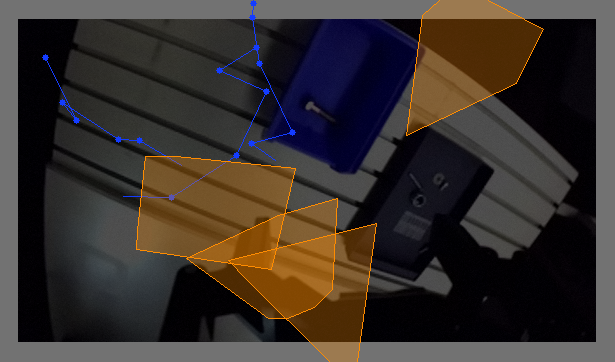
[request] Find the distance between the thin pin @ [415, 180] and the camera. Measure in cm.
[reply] 43.0
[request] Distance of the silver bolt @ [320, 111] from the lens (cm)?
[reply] 37.9
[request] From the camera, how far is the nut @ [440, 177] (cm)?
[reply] 43.3
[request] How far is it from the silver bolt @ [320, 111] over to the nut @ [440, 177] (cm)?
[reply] 19.0
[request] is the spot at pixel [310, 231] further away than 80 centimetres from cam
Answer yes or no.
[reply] No
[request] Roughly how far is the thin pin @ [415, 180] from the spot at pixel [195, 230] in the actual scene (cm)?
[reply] 30.5
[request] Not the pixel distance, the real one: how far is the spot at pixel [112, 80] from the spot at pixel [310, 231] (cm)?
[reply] 33.3
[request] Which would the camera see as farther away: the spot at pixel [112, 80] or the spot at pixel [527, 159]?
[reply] spot at pixel [527, 159]
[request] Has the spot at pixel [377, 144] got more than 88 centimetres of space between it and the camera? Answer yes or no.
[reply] No
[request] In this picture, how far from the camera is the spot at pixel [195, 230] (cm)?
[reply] 44.2
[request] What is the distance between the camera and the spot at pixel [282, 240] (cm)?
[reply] 47.5
